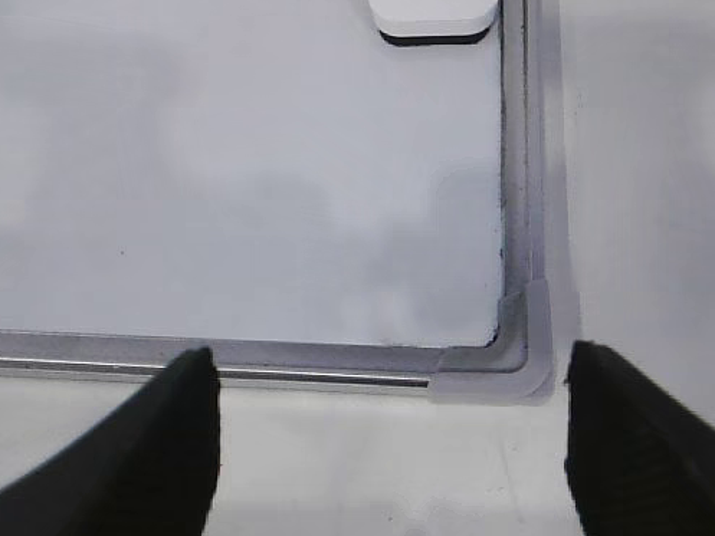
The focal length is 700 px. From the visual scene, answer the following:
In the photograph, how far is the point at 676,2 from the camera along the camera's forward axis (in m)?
0.34

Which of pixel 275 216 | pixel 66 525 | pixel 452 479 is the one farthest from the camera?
pixel 275 216

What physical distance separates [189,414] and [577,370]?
60mm

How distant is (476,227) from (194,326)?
0.417ft

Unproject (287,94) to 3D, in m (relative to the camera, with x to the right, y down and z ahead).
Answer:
(-0.034, -0.084, 0.341)

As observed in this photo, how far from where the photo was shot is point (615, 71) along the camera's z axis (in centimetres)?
32.8

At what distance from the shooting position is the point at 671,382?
27.4 centimetres

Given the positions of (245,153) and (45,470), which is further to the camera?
(245,153)

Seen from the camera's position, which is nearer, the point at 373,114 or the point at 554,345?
the point at 554,345

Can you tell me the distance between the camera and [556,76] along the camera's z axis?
1.086 feet

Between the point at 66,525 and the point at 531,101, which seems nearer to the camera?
the point at 66,525

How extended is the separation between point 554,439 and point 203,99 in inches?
8.81

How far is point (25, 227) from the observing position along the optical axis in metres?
0.33

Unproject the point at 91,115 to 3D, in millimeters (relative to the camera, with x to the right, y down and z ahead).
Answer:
(-129, -74, 350)

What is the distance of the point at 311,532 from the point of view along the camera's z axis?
272 mm

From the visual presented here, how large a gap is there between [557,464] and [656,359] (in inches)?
2.30

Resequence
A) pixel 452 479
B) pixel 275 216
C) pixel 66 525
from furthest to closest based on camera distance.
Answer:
pixel 275 216
pixel 452 479
pixel 66 525

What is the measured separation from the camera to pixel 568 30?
33.9 centimetres

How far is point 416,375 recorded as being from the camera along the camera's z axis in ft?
0.90

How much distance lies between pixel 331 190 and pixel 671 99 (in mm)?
163

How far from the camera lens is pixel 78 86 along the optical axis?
358mm

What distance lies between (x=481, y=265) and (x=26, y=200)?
8.29 inches

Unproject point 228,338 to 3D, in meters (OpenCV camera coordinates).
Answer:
(-0.054, 0.029, 0.299)
